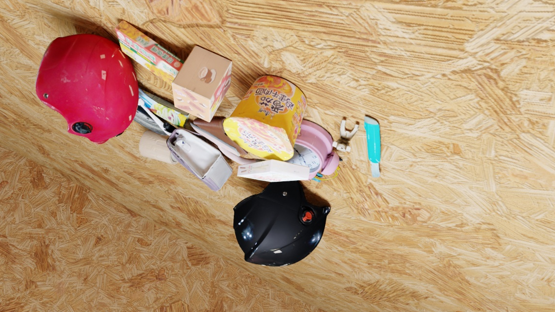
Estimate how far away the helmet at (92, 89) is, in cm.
93.8
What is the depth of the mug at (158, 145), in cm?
130.7
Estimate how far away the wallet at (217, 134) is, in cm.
109.7
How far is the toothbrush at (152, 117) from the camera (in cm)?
110.3
